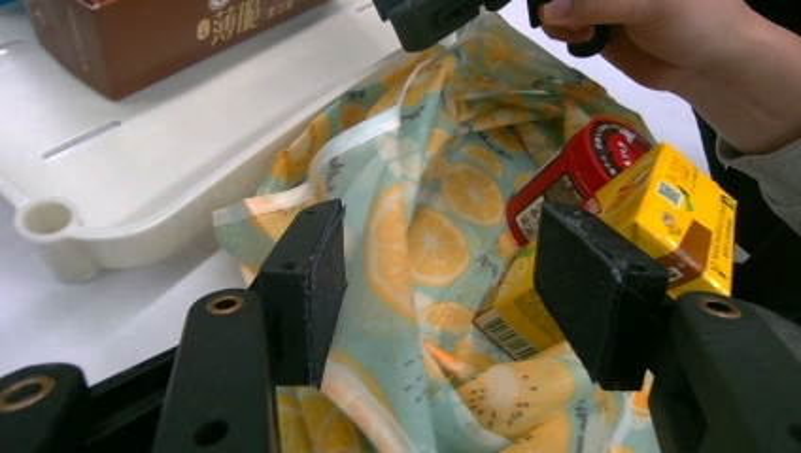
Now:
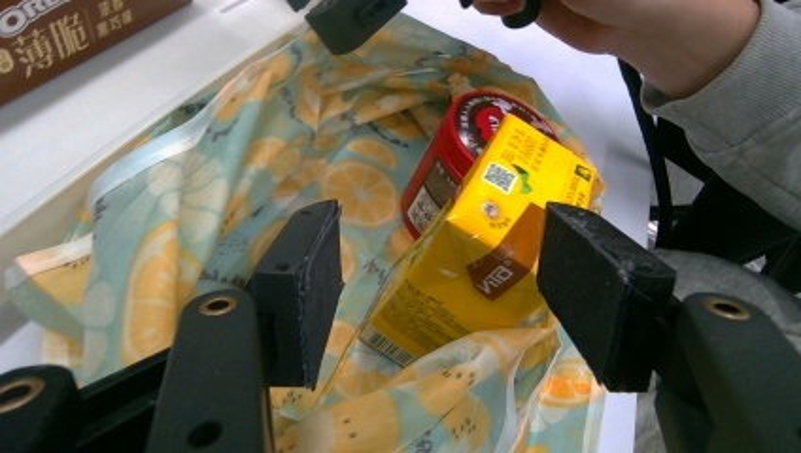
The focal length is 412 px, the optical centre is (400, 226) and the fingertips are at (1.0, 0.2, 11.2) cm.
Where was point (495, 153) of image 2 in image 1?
[662, 173]
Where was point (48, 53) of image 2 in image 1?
[231, 27]
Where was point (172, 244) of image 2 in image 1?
[402, 202]
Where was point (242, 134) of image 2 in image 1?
[429, 120]
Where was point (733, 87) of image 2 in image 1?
out of view
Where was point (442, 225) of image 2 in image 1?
[628, 225]
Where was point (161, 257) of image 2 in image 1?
[396, 211]
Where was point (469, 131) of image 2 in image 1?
[602, 152]
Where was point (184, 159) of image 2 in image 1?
[399, 134]
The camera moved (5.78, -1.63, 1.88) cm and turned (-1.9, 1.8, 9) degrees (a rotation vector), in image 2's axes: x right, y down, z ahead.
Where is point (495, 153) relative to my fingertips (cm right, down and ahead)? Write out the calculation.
In image 1: (662, 173)
Lens distortion: small
Corrected for the turn = (662, 173) rotated by (1.9, -1.8, -9) degrees = (633, 121)
Parallax in x = 633 − 495 = 138 px
Pixels from centre = 633 − 400 = 233 px
Depth = (focal length × move right − pixels from centre × move ahead) / parallax = (412 × 5.78 − 233 × 1.88) / 138 = (2381.36 − 438.04) / 138 = 1943.32 / 138 = 14.1 cm
Right of the camera = (x − centre x) × depth / focal length = (495 − 400) × 14.1 / 412 = 3.3 cm
Down from the camera = (y − centre y) × depth / focal length = (153 − 226) × 14.1 / 412 = -2.5 cm
Offset = (right, down, depth) − fingertips = (3.3, -2.5, 14.1) − (1.0, 0.2, 11.2) = (2.3, -2.7, 2.9) cm
Between the fingers? no
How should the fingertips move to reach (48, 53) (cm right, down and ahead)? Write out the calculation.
In image 1: (231, 27)
Lens distortion: small
Corrected for the turn = (231, 27) rotated by (1.9, -1.8, -9) degrees = (182, 38)
Parallax in x = 182 − 48 = 134 px
Pixels from centre = 182 − 400 = -218 px
Depth = (focal length × move right − pixels from centre × move ahead) / parallax = (412 × 5.78 − (-218) × 1.88) / 134 = (2381.36 − (-409.84)) / 134 = 2791.2 / 134 = 20.8 cm
Right of the camera ≈ -18.0 cm
Down from the camera ≈ -8.8 cm
Offset = (right, down, depth) − fingertips = (-18.0, -8.8, 20.8) − (1.0, 0.2, 11.2) = (-19.0, -9.0, 9.6) cm
Between the fingers? no
